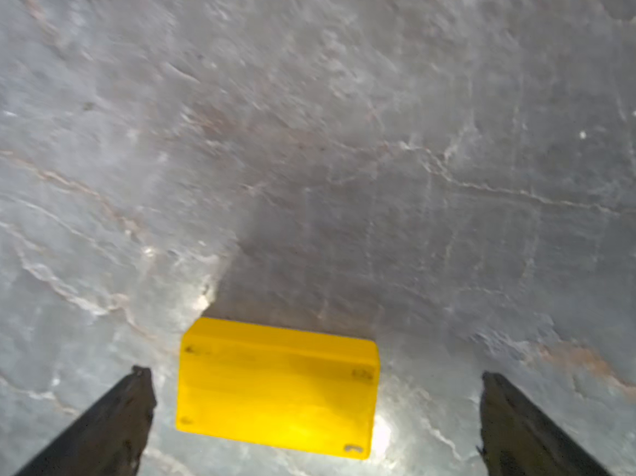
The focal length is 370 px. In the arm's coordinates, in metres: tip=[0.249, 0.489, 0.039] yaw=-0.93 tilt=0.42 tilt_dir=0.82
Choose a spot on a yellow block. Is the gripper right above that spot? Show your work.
Yellow block: pixel (276, 385)
Where the gripper would land: (310, 385)
Offset right in the picture ≈ -0.009 m
Offset up in the picture ≈ -0.001 m
Picture right, in the arm's axes = (cos(yaw), sin(yaw)) = (cos(-0.93), sin(-0.93)) = (0.598, -0.802)
Picture up, in the arm's axes = (-sin(yaw), cos(yaw)) = (0.802, 0.598)
Move = offset right × picture right + offset up × picture up = -0.009 × (0.598, -0.802) + (-0.001) × (0.802, 0.598) = (-0.006, 0.007) m
New position = tip + move = (0.249, 0.489) + (-0.006, 0.007) = (0.243, 0.496) m
Distance to move = √((-0.006)² + 0.007²) = 0.009 m
Lined up (within 0.02 m)? 0.009 < 0.02, so yes
